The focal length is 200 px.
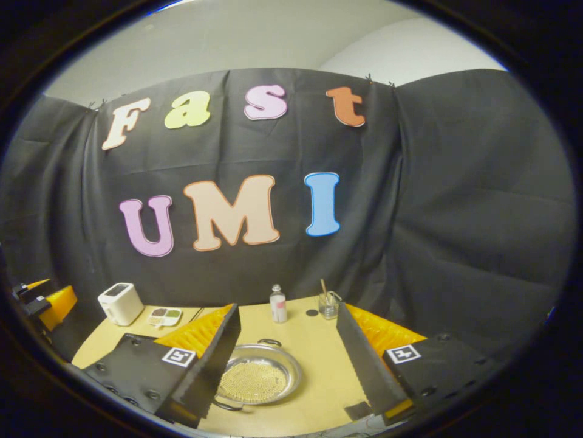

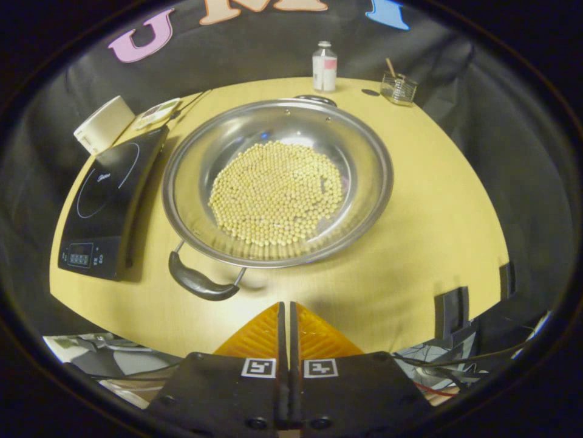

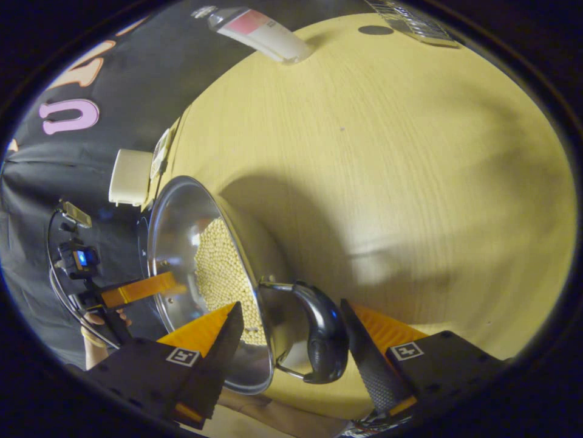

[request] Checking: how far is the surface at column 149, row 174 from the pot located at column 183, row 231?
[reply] 22.0 in
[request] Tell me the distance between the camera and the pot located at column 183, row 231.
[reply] 10.5 in
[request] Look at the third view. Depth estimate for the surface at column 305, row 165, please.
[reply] 7.0 in
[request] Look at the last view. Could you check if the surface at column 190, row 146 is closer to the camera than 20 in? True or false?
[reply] true
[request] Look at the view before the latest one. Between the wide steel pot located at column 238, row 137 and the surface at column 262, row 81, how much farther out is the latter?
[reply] 8.1 in
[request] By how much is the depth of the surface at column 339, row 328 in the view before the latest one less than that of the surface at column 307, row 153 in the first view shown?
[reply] 24.2 in
